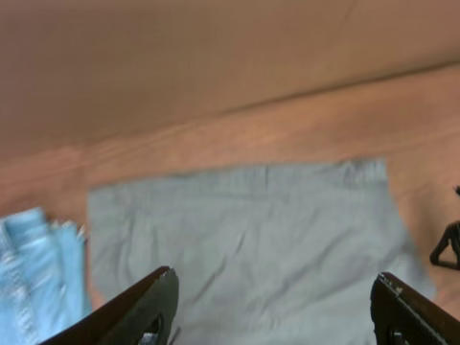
The distance from the fingertips to the light-blue garment at (28, 290) is 438 millimetres.
The remaining forward travel before the fingers are even with the grey garment at (277, 236) is 353 millimetres.
